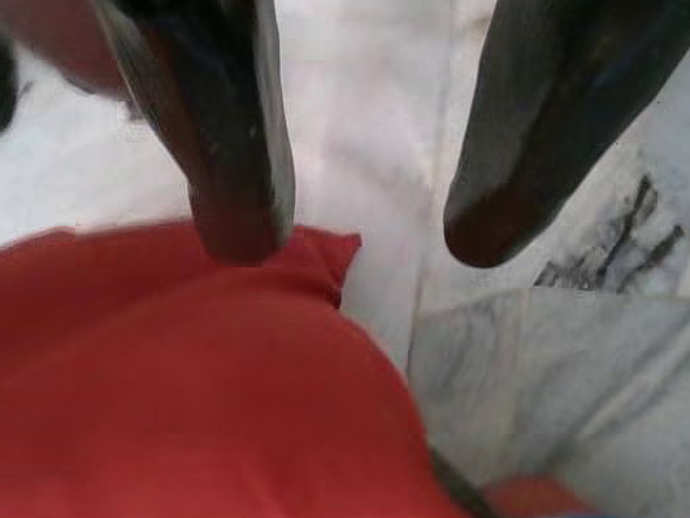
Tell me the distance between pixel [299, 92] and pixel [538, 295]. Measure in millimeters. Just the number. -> 393
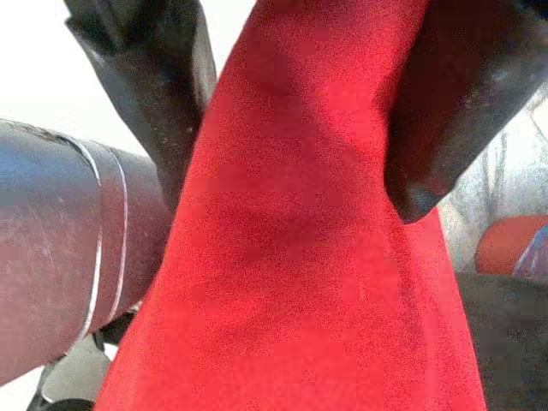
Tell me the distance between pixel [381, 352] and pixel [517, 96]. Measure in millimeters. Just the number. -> 52
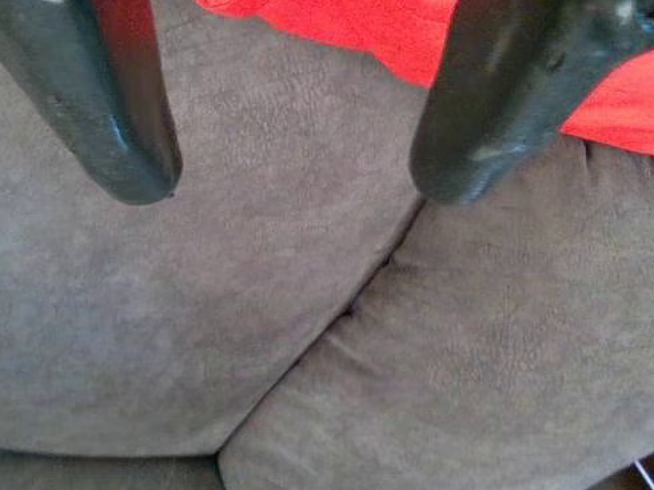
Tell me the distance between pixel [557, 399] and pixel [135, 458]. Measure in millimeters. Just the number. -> 427
